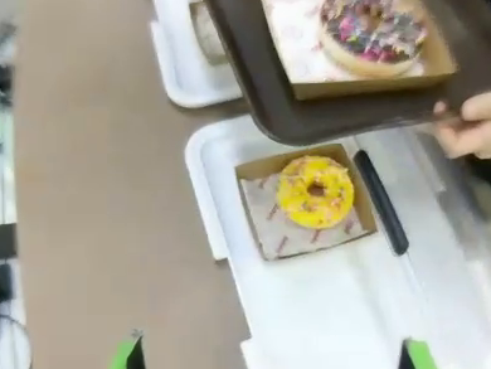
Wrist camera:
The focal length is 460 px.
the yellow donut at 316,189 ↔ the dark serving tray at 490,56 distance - 0.259 metres
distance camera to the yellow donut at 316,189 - 0.554 metres
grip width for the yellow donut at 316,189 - 0.093 metres
